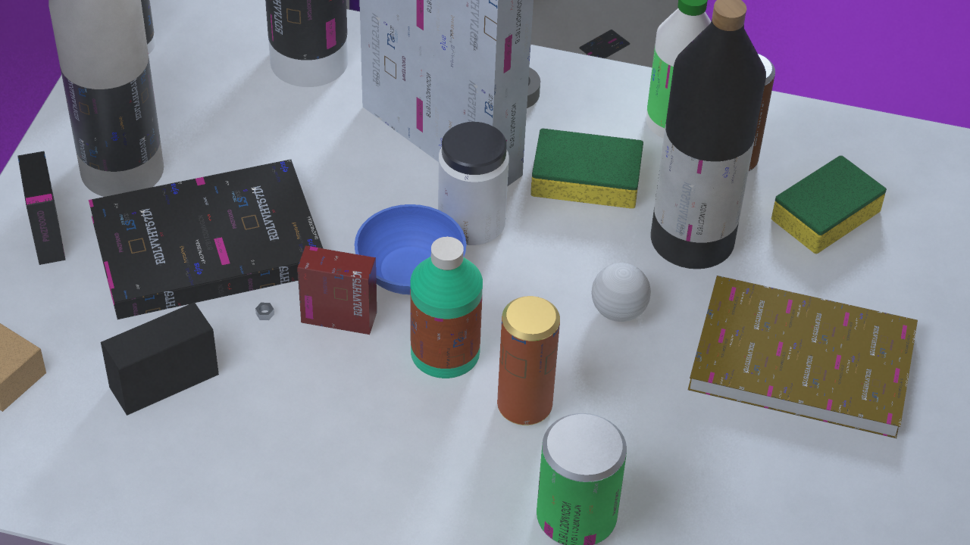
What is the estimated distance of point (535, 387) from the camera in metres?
1.735

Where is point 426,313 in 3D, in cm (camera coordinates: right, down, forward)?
(-5.5, 3.9, 175.3)

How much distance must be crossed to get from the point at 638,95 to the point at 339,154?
1.131ft

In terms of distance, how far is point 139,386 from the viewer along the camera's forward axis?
1755 millimetres

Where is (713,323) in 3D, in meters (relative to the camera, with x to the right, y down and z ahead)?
(0.225, 0.050, 1.848)

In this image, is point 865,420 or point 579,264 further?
point 579,264

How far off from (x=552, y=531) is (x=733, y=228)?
40.3cm

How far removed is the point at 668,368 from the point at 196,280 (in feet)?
1.554

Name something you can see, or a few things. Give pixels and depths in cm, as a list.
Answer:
- sponge (586, 168): 196.6 cm
- bottle (445, 311): 174.2 cm

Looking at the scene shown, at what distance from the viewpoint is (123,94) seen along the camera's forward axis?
186.3 centimetres

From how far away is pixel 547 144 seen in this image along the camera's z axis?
198.9cm

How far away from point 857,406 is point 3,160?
1.985 m

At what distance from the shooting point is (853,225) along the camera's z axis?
1.956 meters

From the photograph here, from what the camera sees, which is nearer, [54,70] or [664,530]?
[664,530]

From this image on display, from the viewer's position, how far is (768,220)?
1.971 m

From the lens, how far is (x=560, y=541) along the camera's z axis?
66.34 inches

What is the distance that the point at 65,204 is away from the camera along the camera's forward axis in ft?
6.421

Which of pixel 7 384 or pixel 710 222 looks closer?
pixel 7 384
